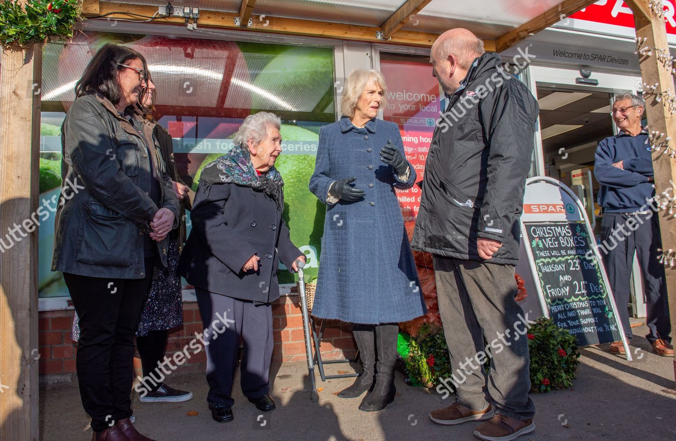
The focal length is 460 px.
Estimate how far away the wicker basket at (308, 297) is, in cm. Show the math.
Edges: (310, 283), (310, 314)
Real size ≈ 25.7 cm
Apparent size = 314 − 283 = 31 px
Depth = focal length × real size / apparent size = 460 × 25.7 / 31 = 381.4 cm
